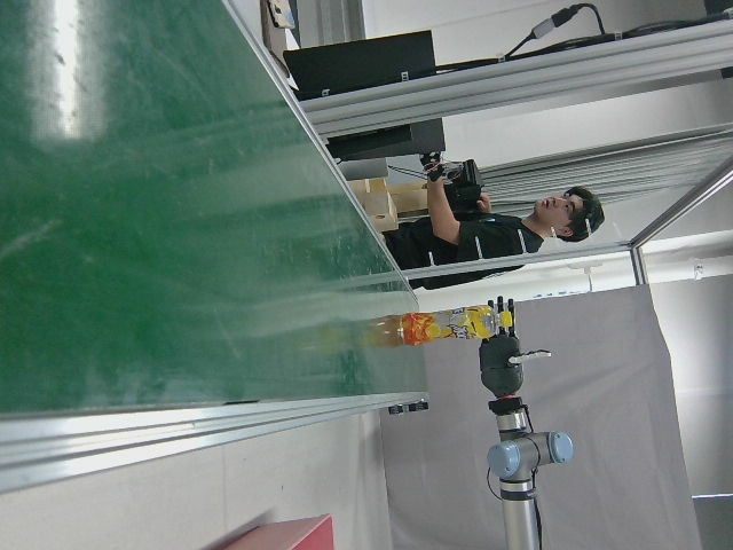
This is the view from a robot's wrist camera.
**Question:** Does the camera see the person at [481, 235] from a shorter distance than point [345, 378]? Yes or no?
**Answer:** no

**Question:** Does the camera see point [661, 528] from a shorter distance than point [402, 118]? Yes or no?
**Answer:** no

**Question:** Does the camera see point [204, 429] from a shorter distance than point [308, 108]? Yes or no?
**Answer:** yes

